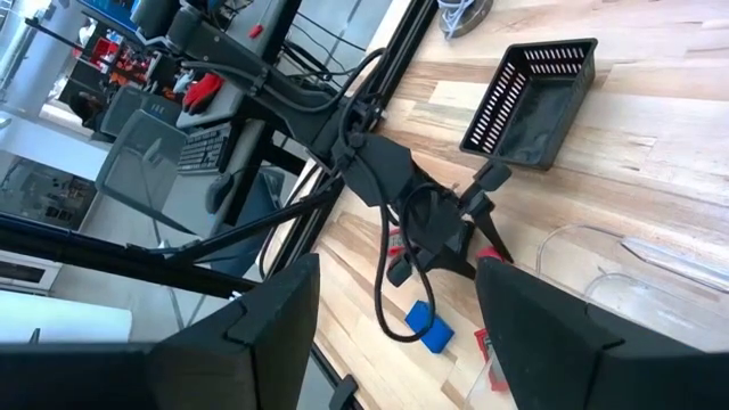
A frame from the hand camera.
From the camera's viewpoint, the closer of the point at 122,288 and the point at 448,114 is the point at 448,114.
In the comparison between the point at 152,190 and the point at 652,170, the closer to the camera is the point at 652,170.
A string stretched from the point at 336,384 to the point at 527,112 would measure 0.478 metres.
